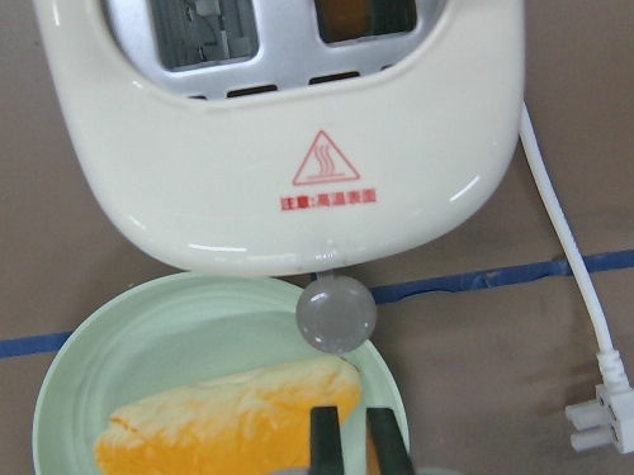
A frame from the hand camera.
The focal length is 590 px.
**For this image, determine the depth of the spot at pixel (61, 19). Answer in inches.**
approximately 5.8 in

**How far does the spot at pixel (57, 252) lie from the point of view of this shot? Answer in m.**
approximately 0.319 m

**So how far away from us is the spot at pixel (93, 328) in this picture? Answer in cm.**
approximately 30.2 cm

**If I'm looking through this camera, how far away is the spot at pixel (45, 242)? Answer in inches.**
approximately 12.5 in

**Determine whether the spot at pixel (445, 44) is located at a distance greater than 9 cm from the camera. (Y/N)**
Y

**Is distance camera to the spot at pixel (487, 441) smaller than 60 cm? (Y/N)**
Y

